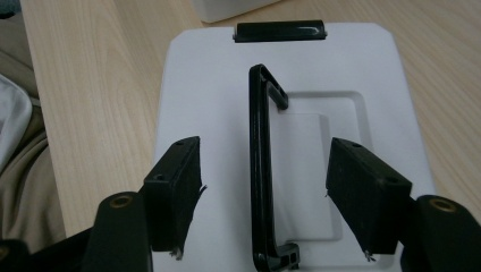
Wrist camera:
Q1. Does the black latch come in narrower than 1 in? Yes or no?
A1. yes

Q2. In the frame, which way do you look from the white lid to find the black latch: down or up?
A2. up

